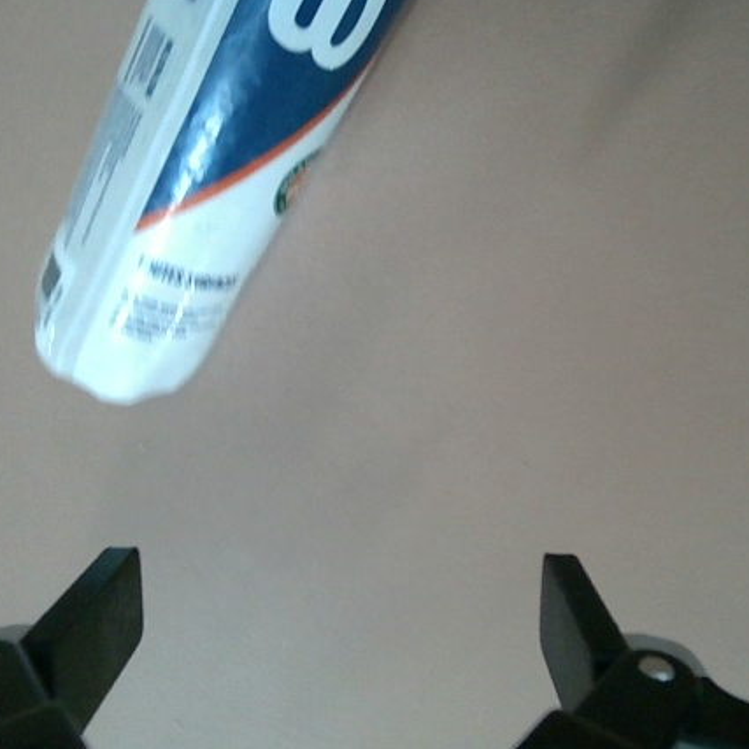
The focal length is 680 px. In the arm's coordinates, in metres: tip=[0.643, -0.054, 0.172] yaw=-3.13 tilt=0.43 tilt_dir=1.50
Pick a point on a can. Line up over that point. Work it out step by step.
Can: at (232, 135)
Going straight down, the gripper lands at: (376, 278)
Error right in the picture ~ -0.040 m
Error up in the picture ~ 0.085 m
Picture right, in the arm's axes = (cos(yaw), sin(yaw)) = (cos(-3.13), sin(-3.13)) = (-1.000, -0.012)
Picture up, in the arm's axes = (-sin(yaw), cos(yaw)) = (0.012, -1.000)
Move = error right * picture right + error up * picture up = -0.040 * (-1.000, -0.012) + 0.085 * (0.012, -1.000) = (0.041, -0.085) m
Target = tip + move = (0.643, -0.054) + (0.041, -0.085) = (0.684, -0.139) m
Length of the move = sqrt(0.041**2 + (-0.085)**2) = 0.094 m
Lined up before moving (within 0.02 m)? 0.094 >= 0.02, so no
